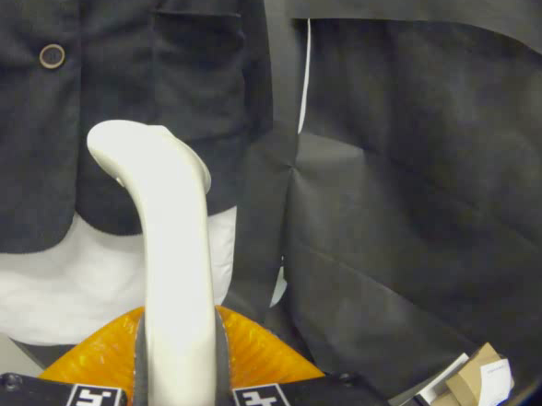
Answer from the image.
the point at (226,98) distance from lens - 271 millimeters
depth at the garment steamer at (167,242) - 123 millimeters
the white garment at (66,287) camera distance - 261 millimeters
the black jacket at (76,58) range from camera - 178 millimeters
